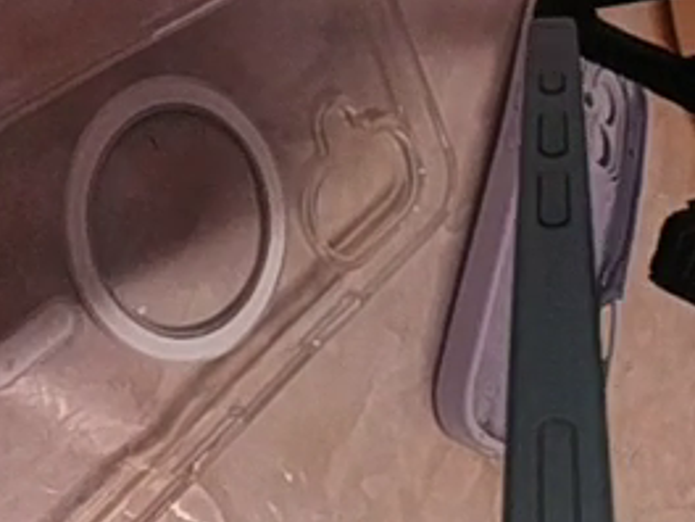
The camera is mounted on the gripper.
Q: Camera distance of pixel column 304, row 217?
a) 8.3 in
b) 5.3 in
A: a)
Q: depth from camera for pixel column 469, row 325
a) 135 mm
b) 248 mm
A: b)
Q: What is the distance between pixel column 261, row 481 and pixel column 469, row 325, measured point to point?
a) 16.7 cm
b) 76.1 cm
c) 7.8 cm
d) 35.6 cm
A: c)
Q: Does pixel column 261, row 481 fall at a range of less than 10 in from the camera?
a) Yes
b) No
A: a)
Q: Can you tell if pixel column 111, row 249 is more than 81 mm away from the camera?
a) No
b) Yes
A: b)
